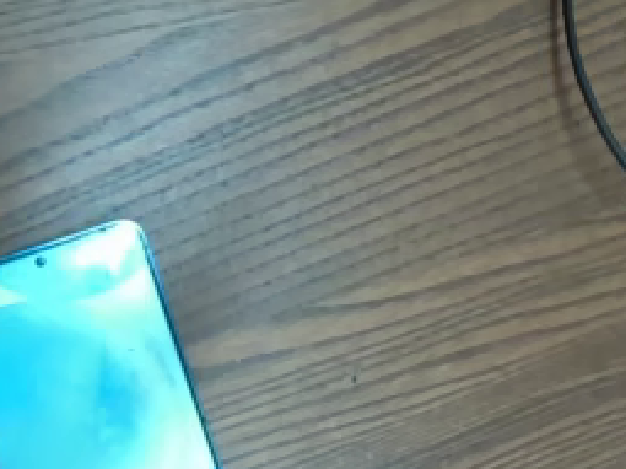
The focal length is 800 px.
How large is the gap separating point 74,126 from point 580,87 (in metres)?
0.220

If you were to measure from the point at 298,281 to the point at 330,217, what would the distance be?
0.095 ft

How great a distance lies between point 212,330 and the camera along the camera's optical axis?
31.2 cm

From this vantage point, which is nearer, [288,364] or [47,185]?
[47,185]

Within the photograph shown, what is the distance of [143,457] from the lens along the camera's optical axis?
11.66 inches

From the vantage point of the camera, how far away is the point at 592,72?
1.213ft

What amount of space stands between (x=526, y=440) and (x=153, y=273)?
0.604 ft

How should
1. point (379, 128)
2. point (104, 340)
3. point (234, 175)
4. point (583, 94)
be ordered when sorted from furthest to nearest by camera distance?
point (583, 94), point (379, 128), point (234, 175), point (104, 340)

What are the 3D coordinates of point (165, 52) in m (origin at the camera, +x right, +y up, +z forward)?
(-0.057, 0.070, 0.304)

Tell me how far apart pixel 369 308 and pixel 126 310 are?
10.1cm

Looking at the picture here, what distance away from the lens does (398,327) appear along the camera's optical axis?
33.9cm

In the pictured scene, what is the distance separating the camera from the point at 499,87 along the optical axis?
35.3 centimetres

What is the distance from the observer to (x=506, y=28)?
354mm

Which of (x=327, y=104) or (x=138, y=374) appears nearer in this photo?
(x=138, y=374)

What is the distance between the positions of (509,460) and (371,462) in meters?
0.066

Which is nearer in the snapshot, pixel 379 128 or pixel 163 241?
pixel 163 241

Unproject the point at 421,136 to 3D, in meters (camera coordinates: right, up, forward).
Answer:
(0.046, 0.042, 0.340)

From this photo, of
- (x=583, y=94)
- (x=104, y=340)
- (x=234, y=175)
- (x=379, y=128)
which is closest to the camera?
(x=104, y=340)

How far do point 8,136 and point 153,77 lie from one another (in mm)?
57

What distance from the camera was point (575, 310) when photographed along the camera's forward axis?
0.369 m

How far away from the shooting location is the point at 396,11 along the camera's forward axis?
336 millimetres

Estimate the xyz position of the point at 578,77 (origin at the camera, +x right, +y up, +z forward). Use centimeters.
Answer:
(11.9, 7.1, 35.7)

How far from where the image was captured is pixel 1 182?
285 millimetres
